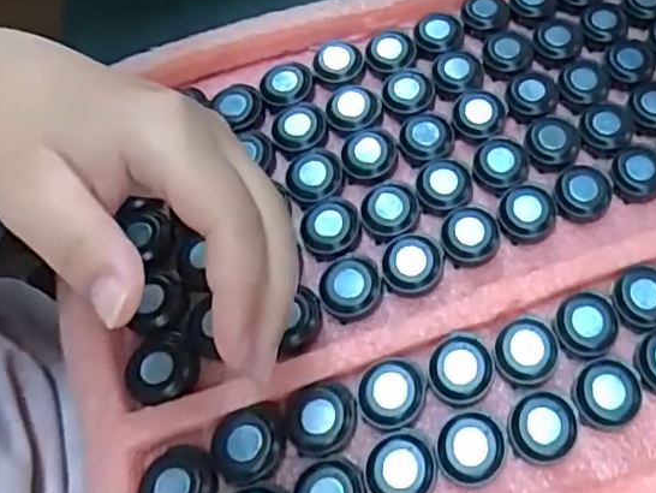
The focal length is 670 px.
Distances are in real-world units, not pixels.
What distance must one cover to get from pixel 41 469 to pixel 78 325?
6.0 centimetres

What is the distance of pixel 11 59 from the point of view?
10.51 inches

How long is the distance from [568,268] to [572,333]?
31 millimetres

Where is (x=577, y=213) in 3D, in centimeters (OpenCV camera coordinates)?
(12.3, -1.6, 31.5)

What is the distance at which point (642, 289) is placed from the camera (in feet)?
0.960

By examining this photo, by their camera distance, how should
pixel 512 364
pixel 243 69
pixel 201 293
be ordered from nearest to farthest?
pixel 512 364, pixel 201 293, pixel 243 69

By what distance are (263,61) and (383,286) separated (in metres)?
0.163

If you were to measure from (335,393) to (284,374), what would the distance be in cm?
2.5

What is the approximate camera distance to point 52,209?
0.215 meters

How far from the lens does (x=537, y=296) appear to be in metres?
0.305

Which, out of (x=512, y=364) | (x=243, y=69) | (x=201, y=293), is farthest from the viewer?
(x=243, y=69)

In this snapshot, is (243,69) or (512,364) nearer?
(512,364)

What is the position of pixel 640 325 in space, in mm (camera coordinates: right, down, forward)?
(143, 36, 291)

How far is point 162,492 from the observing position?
30.3 centimetres

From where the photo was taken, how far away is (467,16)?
1.241ft

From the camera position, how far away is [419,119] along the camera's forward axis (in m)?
0.355

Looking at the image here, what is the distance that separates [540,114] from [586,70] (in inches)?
1.60

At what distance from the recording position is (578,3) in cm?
37.0

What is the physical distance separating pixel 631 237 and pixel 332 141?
168 millimetres

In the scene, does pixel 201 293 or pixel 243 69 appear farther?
pixel 243 69

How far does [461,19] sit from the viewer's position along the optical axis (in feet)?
1.250

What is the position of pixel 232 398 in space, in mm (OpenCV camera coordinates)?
(-37, 63, 311)
